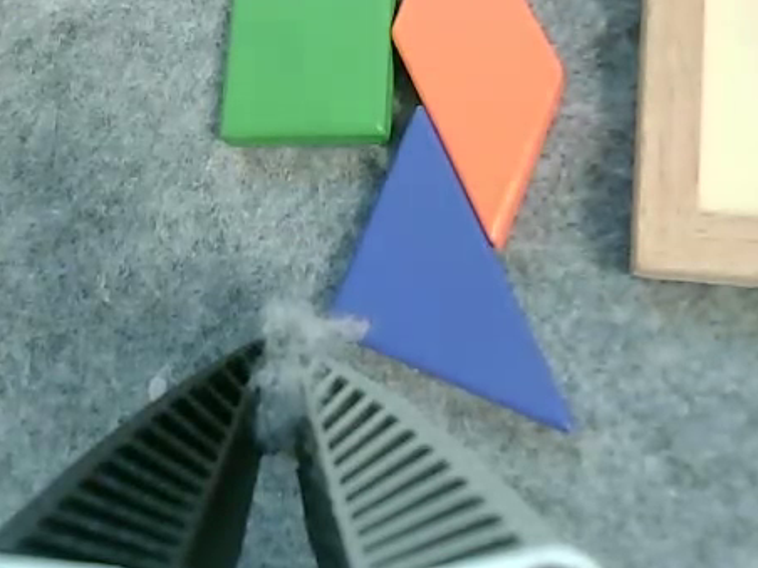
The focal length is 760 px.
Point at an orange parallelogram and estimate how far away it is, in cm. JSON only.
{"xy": [482, 109], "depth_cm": 14.2}
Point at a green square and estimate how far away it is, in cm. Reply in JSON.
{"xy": [309, 59], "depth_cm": 15.6}
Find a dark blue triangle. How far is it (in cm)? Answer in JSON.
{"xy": [440, 294], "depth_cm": 13.8}
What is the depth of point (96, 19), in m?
0.19
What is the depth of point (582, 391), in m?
0.14
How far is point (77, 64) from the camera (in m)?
0.19
